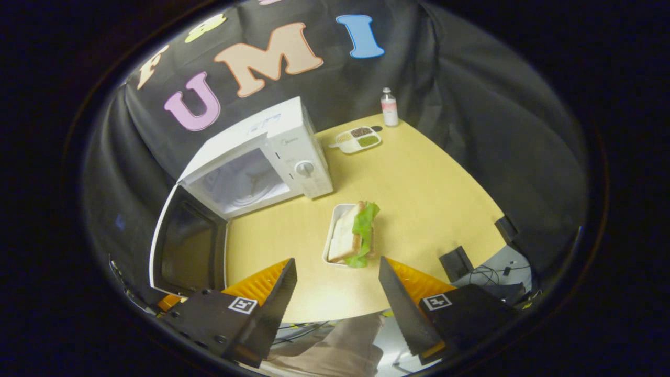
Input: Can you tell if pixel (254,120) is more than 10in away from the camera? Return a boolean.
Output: True
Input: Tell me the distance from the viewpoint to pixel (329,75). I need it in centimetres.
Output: I'd say 50.8cm.
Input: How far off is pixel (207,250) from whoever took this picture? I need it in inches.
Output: I'd estimate 14.3in.
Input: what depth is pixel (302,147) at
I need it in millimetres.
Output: I'd say 338mm.
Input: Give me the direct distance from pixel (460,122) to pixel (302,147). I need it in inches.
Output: Somewhere around 35.7in.
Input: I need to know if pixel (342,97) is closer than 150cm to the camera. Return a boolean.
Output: True
